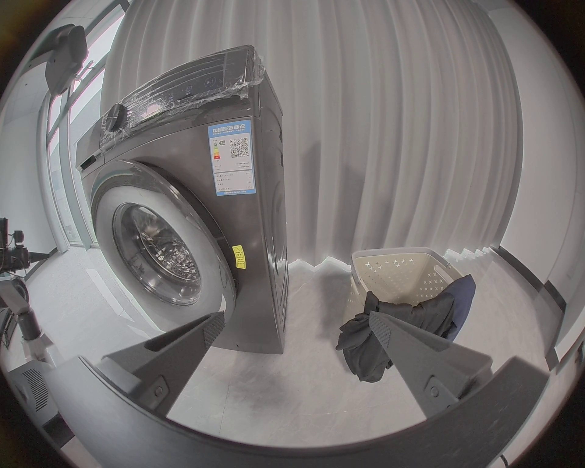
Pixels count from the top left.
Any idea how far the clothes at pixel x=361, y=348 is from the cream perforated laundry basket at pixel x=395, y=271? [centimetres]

34.9

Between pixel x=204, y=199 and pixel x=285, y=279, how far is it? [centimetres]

43.7

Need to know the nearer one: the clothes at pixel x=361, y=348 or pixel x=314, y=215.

clothes at pixel x=361, y=348

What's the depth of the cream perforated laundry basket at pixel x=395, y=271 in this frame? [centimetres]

56.5

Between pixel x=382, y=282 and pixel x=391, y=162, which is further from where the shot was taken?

pixel x=391, y=162

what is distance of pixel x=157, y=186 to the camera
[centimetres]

20.2

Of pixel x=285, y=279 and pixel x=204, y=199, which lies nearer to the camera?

pixel x=204, y=199

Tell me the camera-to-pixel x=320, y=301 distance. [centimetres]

75.4

